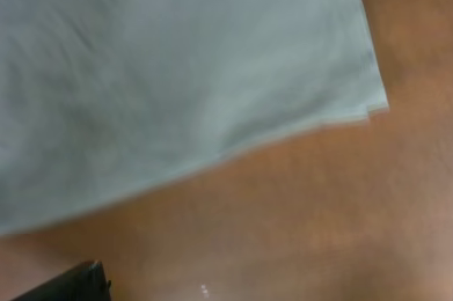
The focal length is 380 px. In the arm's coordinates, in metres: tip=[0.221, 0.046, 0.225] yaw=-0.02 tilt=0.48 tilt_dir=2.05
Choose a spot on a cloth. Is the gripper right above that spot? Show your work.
Cloth: at (137, 54)
Spot straight below the gripper: (350, 183)
Gap right in the picture ≈ -0.211 m
Gap up in the picture ≈ 0.122 m
Picture right, in the arm's axes = (cos(yaw), sin(yaw)) = (cos(-0.02), sin(-0.02)) = (1.000, -0.020)
Picture up, in the arm's axes = (-sin(yaw), cos(yaw)) = (0.020, 1.000)
Move = gap right × picture right + gap up × picture up = -0.211 × (1.000, -0.020) + 0.122 × (0.020, 1.000) = (-0.209, 0.126) m
New position = tip + move = (0.221, 0.046) + (-0.209, 0.126) = (0.012, 0.172) m
Length of the move = √((-0.209)² + 0.126²) = 0.244 m
Lined up (within 0.02 m)? 0.244 ≥ 0.02, so no
